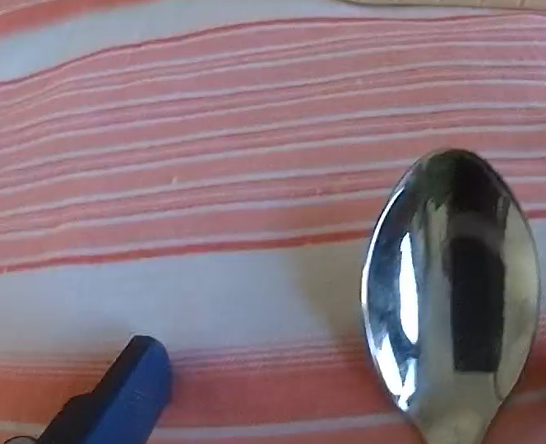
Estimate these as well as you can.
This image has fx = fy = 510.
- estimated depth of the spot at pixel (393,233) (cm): 10.1
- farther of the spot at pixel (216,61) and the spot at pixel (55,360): spot at pixel (216,61)
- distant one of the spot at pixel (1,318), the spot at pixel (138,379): spot at pixel (1,318)
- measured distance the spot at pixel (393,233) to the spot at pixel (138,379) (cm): 6.1
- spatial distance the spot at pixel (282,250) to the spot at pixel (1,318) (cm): 8.4
